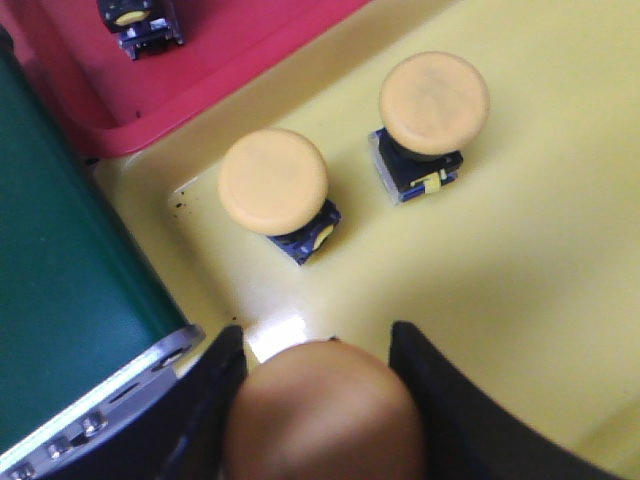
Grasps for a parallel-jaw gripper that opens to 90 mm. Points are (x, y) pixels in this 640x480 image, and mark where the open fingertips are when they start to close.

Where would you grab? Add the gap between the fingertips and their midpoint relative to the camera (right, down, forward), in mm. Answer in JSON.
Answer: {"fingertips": [[216, 235], [351, 168]], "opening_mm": 61, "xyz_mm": [-13, -11, 198]}

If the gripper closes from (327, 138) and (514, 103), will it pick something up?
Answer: Yes

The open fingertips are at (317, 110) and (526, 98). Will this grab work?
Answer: Yes

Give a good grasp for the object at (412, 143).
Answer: [[351, 112], [497, 156]]

